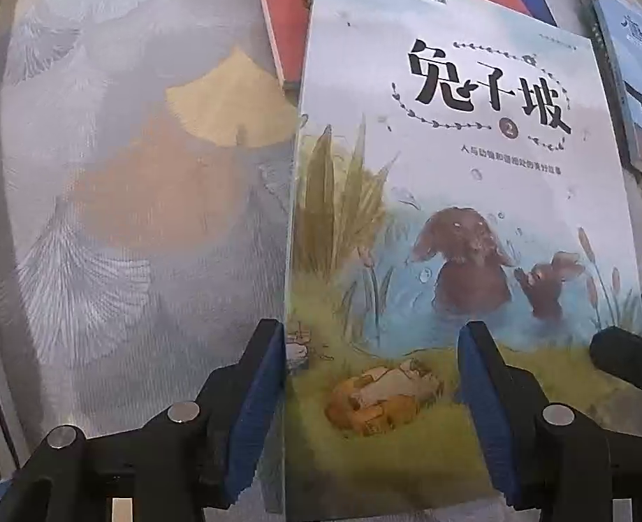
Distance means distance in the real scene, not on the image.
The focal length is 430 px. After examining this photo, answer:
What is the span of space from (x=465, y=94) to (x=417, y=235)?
69 mm

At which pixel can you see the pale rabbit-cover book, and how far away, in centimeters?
[446, 189], 14.7 centimeters

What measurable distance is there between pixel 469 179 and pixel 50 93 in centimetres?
16.0

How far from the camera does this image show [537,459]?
6.5 centimetres

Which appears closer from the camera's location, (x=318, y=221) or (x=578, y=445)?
(x=578, y=445)

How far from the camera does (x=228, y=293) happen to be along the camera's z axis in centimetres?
12.5

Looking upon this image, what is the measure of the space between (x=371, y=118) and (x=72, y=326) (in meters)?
0.12

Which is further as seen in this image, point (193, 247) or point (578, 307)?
point (578, 307)

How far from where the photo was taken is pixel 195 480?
0.07 m

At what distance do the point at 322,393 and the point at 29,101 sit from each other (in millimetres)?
143

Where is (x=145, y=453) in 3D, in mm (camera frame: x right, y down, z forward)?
(-33, 35, 68)

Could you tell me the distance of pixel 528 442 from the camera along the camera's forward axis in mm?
68

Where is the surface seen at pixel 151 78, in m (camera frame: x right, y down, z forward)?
(-0.064, -0.065, 0.139)

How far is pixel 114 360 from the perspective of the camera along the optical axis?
0.11 meters

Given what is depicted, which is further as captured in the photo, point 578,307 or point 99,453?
point 578,307

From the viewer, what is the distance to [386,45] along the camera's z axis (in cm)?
15.7

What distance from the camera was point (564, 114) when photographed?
0.571 feet

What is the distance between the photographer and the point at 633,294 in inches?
6.31
